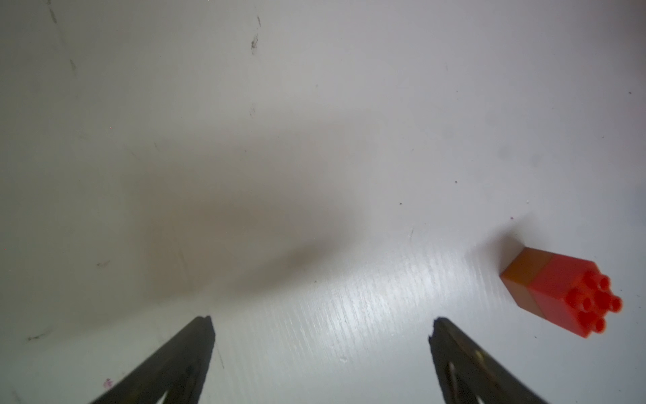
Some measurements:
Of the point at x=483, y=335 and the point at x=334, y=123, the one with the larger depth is the point at x=483, y=335.
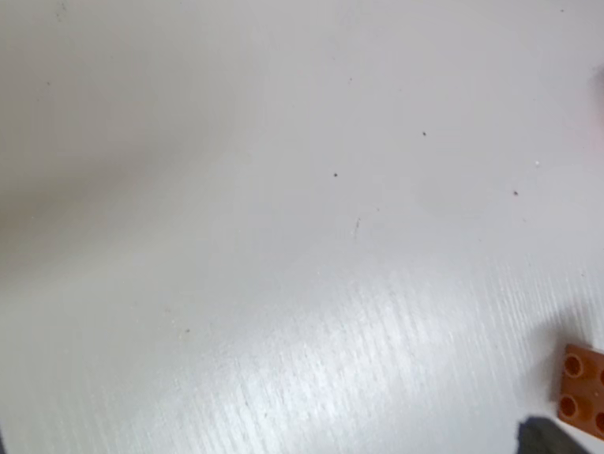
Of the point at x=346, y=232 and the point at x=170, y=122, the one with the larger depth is the point at x=346, y=232.
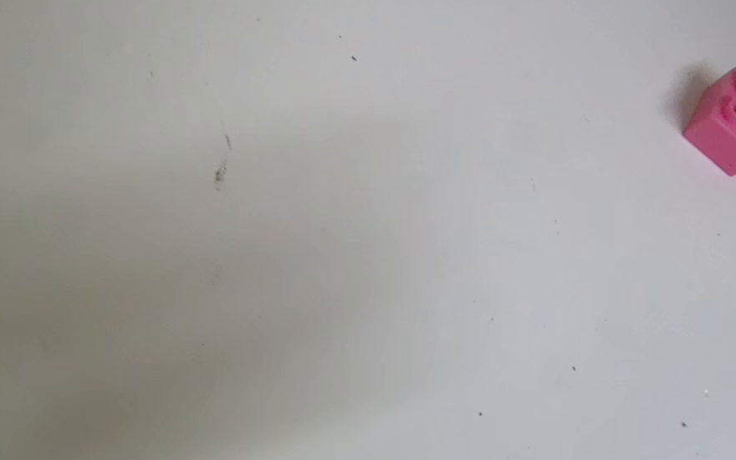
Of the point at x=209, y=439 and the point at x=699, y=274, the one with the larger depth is the point at x=699, y=274.
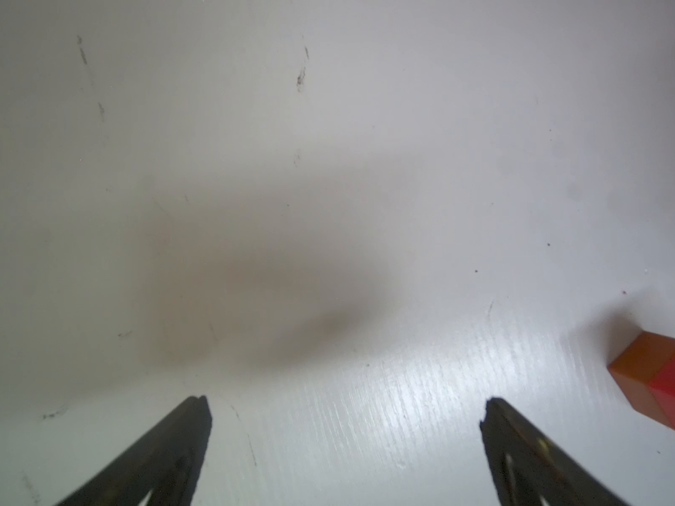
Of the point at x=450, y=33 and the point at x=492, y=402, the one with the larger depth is the point at x=450, y=33.
